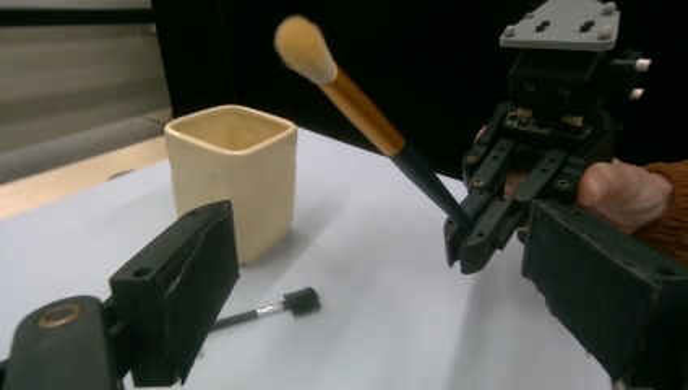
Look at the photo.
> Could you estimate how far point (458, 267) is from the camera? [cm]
About 33.6 cm.
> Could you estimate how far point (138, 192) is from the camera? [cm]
About 37.3 cm.
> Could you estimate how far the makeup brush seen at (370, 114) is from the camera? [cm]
About 8.8 cm.
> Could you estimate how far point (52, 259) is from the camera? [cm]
About 28.1 cm.
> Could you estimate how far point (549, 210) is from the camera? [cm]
About 8.4 cm.
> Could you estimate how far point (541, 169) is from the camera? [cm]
About 19.5 cm.
